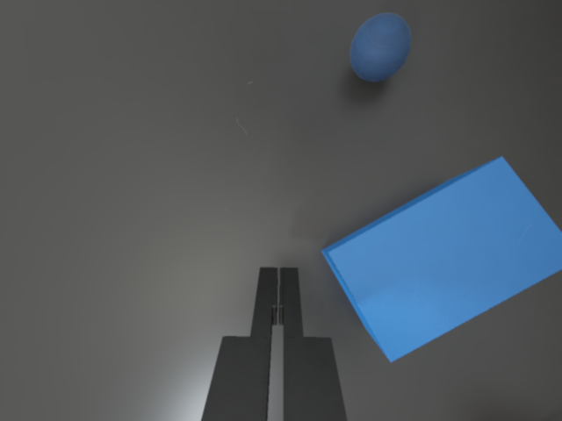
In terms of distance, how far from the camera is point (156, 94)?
0.661 ft

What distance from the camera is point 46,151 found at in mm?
204

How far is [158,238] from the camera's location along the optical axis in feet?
0.60

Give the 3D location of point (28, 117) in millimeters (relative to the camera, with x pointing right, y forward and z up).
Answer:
(-225, 211, 83)

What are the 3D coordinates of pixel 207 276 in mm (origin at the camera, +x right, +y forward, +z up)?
(-54, 175, -49)

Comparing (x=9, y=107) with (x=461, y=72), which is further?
(x=9, y=107)

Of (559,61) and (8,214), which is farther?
(8,214)

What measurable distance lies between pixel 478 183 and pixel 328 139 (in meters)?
0.10

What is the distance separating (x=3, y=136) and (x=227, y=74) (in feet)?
0.69

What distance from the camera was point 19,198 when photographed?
0.20 metres

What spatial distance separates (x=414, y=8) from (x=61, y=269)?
13.79 inches

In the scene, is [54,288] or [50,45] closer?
[54,288]

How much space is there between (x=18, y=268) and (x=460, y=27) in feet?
1.31

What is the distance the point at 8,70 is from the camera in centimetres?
22.0

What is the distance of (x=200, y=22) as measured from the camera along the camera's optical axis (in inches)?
8.19

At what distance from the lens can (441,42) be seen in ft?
0.60

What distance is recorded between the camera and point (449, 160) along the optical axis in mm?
170

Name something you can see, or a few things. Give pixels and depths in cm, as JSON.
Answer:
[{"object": "ball", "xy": [380, 46], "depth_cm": 15.0}, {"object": "block", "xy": [446, 257], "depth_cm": 11.8}]
